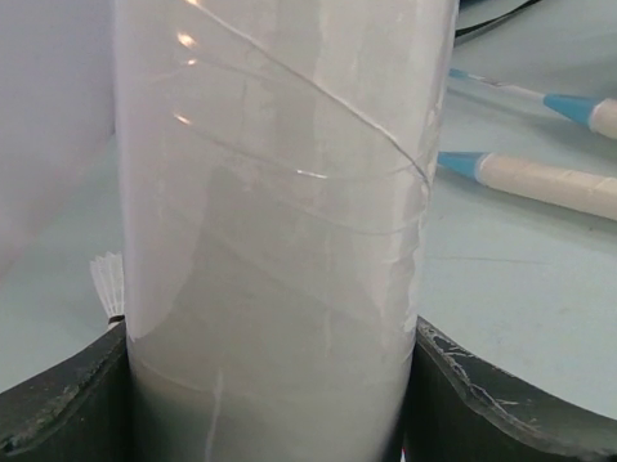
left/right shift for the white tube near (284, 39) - right: 2mm
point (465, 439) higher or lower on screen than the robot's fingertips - lower
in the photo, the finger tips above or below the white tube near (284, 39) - below
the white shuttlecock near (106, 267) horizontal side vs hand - left
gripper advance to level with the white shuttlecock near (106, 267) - 220mm
